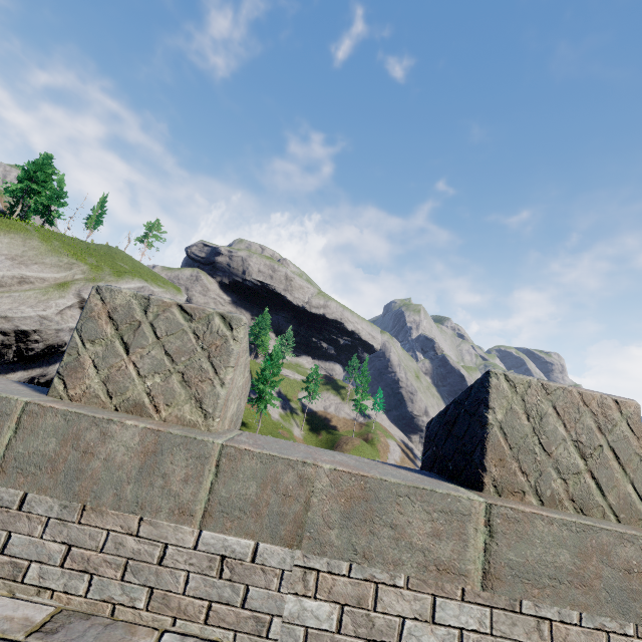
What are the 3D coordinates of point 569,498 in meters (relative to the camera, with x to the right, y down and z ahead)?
(1.93, 1.38, 2.50)

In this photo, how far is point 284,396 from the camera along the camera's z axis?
71.0 metres

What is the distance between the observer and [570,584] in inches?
82.7

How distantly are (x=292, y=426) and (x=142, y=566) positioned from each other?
6533 cm

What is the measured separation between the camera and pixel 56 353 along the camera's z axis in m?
32.5

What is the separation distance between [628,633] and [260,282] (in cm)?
7628

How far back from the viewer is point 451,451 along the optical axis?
302 centimetres

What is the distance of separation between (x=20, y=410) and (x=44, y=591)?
1.10 m

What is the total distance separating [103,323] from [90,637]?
79.4 inches

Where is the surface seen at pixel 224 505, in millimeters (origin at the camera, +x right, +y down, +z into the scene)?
(-631, 1200, 2092)

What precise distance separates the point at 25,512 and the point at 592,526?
3.73 m

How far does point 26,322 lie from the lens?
28.6 m

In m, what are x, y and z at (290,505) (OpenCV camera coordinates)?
(-0.20, 1.22, 2.12)

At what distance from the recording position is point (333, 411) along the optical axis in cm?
7388

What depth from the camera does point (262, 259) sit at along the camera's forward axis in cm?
7825

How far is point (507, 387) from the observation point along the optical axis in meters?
2.68

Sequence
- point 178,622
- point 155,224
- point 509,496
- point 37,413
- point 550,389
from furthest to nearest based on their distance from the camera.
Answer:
1. point 155,224
2. point 550,389
3. point 509,496
4. point 37,413
5. point 178,622

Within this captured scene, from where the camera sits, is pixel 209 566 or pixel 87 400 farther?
pixel 87 400

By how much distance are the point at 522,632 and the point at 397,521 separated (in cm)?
100

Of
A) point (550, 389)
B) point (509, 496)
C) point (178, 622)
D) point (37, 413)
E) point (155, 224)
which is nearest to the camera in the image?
point (178, 622)

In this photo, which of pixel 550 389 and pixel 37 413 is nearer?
pixel 37 413

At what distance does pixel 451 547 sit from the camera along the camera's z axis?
2.11 m

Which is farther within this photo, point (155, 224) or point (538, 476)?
point (155, 224)
